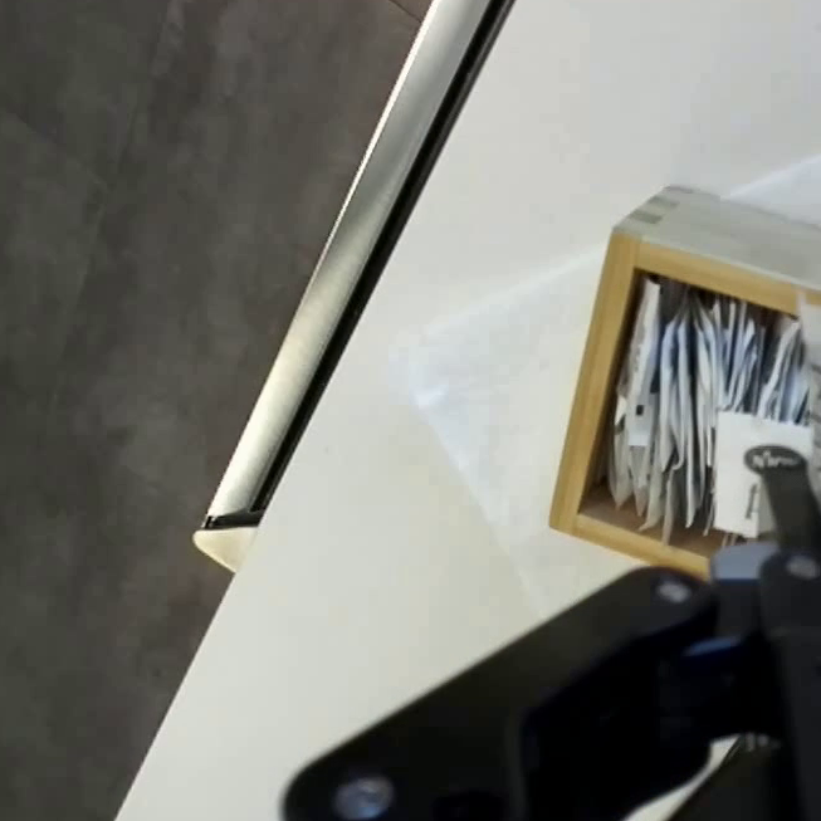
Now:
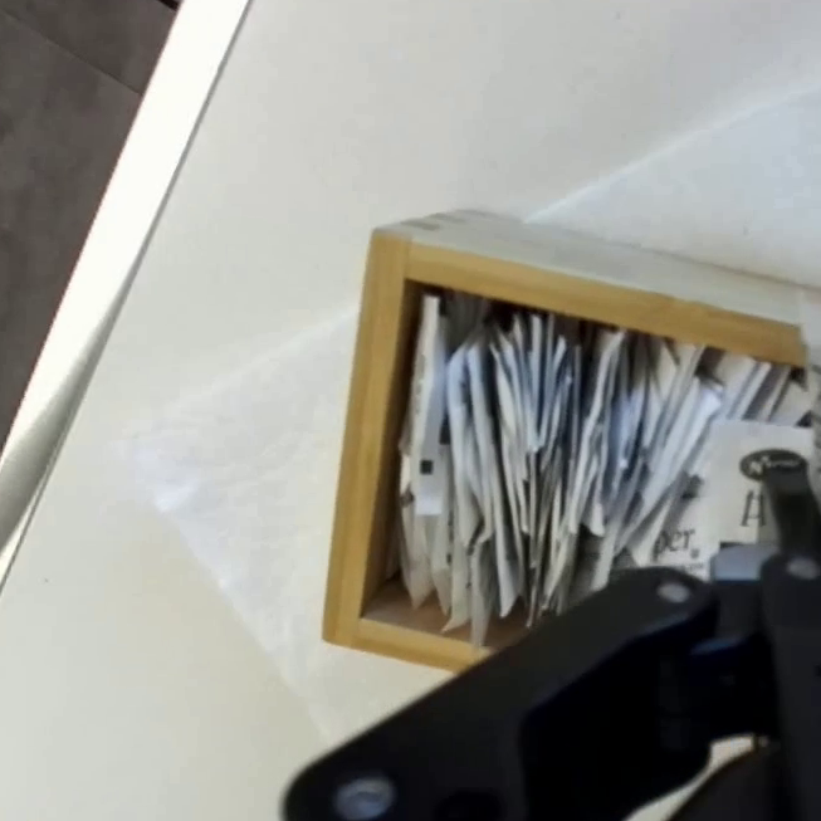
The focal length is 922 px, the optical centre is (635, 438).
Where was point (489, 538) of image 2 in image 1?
[681, 467]
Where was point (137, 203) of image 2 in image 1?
[404, 153]
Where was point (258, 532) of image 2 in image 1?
[489, 429]
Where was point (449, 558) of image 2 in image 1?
[648, 477]
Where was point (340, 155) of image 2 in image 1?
[576, 136]
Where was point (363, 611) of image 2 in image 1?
[580, 508]
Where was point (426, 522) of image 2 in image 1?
[635, 450]
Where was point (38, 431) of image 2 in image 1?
[322, 336]
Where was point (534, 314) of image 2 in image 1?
[731, 300]
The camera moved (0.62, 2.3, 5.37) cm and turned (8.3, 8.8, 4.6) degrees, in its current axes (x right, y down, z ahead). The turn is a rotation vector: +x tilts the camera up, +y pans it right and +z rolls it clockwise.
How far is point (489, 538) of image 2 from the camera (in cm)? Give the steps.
Same point in image 1: (681, 467)
Lens distortion: small
Corrected for the turn = (681, 467) rotated by (-8.3, -8.8, -4.6) degrees = (546, 605)
Parallax in y = 605 - 538 = 67 px
Pixels from centre = 605 - 438 = 167 px
Depth = (focal length * move down - pixels from centre * move ahead) / parallax = (922 * 2.3 - 167 * 5.37) / 67 = (2120.6 - 896.79) / 67 = 1223.81 / 67 = 18.3 cm
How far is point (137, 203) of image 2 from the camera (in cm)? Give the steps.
Same point in image 1: (404, 153)
Lens distortion: small
Corrected for the turn = (404, 153) rotated by (-8.3, -8.8, -4.6) degrees = (239, 308)
Parallax in y = 308 - 203 = 105 px
Pixels from centre = 308 - 438 = -130 px
Depth = (focal length * move down - pixels from centre * move ahead) / parallax = (922 * 2.3 - (-130) * 5.37) / 105 = (2120.6 - (-698.1)) / 105 = 2818.7 / 105 = 26.8 cm
